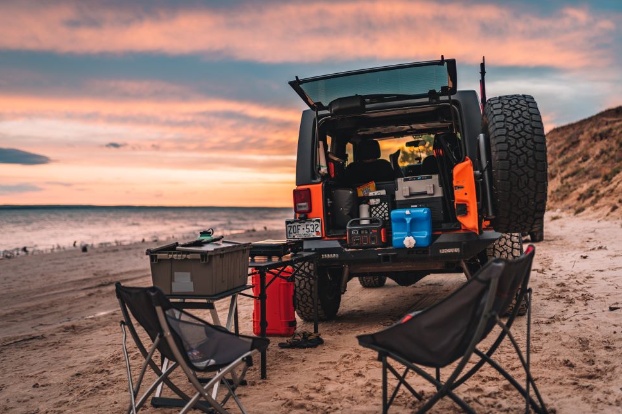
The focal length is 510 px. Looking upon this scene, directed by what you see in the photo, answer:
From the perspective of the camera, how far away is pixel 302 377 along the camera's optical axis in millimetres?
3988

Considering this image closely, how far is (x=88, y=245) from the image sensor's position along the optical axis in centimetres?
2978

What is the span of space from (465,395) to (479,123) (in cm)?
275

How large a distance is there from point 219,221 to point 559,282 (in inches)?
2944

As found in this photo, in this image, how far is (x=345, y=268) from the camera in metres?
5.47

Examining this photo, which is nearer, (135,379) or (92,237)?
(135,379)

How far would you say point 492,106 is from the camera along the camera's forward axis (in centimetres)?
480

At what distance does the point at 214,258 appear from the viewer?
11.1 ft

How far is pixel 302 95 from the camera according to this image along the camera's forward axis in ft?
17.0

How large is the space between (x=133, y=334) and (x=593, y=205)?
19.3 meters

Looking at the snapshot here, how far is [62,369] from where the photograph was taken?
471 centimetres

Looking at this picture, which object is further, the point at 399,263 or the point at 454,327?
the point at 399,263

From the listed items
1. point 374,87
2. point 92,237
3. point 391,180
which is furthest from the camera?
point 92,237

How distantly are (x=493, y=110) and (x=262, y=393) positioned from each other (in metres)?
3.20

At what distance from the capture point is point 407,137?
7350 millimetres

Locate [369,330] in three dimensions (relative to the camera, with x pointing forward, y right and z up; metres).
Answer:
(5.39, 0.62, -1.29)

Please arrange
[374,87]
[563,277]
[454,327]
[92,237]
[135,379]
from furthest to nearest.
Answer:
[92,237], [563,277], [374,87], [135,379], [454,327]

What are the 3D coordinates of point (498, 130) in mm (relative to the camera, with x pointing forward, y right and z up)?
(4569, 1672, 682)

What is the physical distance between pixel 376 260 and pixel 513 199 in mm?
1393

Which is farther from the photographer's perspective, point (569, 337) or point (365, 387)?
point (569, 337)

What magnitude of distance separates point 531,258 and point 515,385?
0.78 metres

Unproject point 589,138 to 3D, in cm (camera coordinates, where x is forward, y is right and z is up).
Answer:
(3369, 1834, 453)

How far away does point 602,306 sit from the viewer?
5285mm
